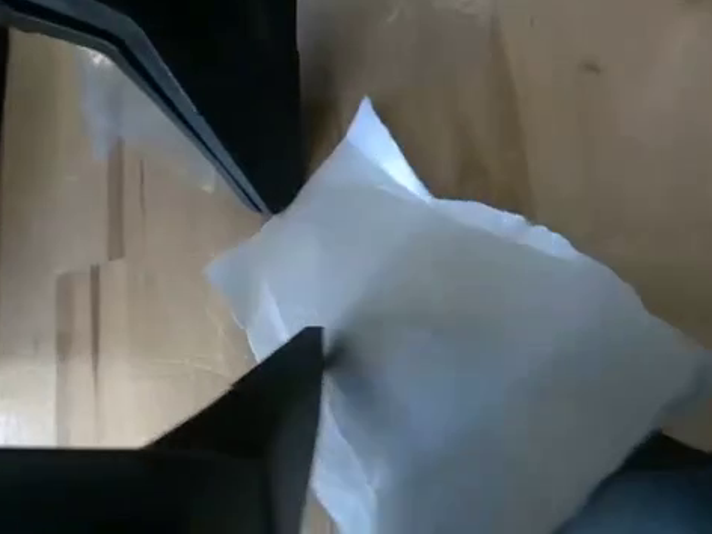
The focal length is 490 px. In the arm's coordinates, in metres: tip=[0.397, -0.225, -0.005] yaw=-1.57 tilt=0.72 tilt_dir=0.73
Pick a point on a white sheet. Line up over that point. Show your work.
White sheet: pixel (486, 353)
Going straight down, the gripper lands at: (383, 351)
Offset right in the image ≈ 0.026 m
Offset up in the image ≈ -0.001 m
Image right, in the arm's axes = (cos(yaw), sin(yaw)) = (cos(-1.57), sin(-1.57)) = (0.001, -1.000)
Image up, in the arm's axes = (-sin(yaw), cos(yaw)) = (1.000, 0.001)
Move = offset right · image right + offset up · image up = 0.026 · (0.001, -1.000) + (-0.001) · (1.000, 0.001) = (-0.001, -0.026) m
New position = tip + move = (0.397, -0.225) + (-0.001, -0.026) = (0.396, -0.251) m
Length of the move = √((-0.001)² + (-0.026)²) = 0.026 m
Lined up before moving (within 0.02 m)? 0.026 ≥ 0.02, so no
